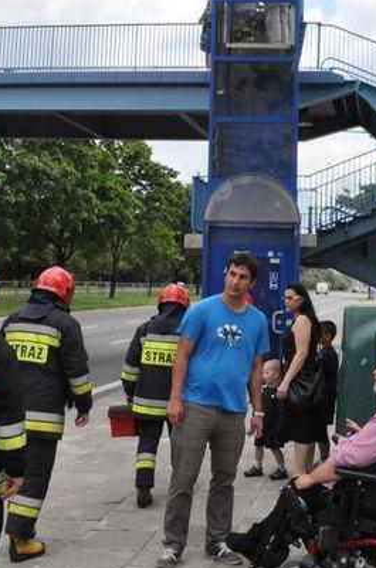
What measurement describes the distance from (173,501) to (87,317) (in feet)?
102

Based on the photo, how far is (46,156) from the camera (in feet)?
113

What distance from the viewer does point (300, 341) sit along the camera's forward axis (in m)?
6.84

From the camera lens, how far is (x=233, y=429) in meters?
5.42

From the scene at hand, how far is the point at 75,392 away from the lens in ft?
18.4

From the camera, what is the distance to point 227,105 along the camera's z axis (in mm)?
15745

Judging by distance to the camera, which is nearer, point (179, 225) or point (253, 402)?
point (253, 402)

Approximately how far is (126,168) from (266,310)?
4021cm

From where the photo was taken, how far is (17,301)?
44469 millimetres

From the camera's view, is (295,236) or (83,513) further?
(295,236)

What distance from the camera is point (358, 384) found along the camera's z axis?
21.8 ft

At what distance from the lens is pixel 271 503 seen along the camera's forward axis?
7.05 m

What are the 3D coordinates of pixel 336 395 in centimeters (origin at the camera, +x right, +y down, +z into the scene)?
(114, 84, 696)

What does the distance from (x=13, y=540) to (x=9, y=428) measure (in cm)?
179

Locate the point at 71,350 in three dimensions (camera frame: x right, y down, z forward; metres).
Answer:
(-0.72, 0.40, 5.61)

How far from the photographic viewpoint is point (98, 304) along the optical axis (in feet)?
148

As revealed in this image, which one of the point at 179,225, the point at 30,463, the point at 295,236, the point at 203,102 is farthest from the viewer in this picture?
the point at 179,225

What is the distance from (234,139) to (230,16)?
2.17 metres

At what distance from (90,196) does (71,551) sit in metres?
33.1

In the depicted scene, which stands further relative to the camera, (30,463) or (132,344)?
(132,344)

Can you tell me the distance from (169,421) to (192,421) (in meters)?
0.18

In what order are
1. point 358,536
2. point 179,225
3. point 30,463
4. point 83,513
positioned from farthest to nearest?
point 179,225, point 83,513, point 30,463, point 358,536

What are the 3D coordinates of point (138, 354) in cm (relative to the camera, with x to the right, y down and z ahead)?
(-39, 54, 709)
